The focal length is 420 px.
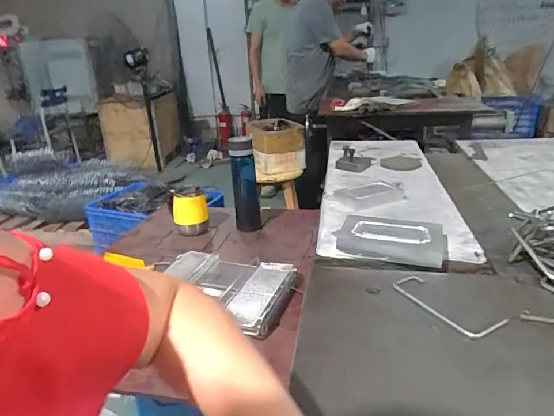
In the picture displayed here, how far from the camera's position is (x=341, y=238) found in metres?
0.622

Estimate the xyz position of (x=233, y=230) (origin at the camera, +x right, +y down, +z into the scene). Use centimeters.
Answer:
(-14.0, 7.3, 134.5)

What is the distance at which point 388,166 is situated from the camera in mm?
996

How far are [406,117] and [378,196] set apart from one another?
107.2 centimetres

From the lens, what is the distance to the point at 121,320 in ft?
1.002

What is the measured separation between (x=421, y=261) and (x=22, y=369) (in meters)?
0.476

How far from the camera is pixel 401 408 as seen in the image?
0.342 m

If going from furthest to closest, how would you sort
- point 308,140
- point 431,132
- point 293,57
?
point 308,140, point 293,57, point 431,132

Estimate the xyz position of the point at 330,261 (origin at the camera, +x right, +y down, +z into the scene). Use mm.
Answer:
(75, 76, 592)

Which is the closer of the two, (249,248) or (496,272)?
(496,272)

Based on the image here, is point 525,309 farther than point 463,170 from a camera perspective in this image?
No

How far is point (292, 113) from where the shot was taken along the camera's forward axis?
266.6cm

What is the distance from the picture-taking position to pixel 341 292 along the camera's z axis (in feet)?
1.730

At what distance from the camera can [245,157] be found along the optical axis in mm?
1207

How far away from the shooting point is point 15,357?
0.230 metres

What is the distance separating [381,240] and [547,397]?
278 millimetres

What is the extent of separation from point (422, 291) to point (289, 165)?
51.90 inches

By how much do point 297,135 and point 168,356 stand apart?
155.6 cm

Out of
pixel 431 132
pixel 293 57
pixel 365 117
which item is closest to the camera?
pixel 365 117

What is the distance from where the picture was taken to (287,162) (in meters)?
1.799

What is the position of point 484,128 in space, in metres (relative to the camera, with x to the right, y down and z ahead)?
(1.143, -0.440, 2.305)

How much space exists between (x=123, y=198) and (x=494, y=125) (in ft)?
6.562

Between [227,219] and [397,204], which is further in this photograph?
[227,219]
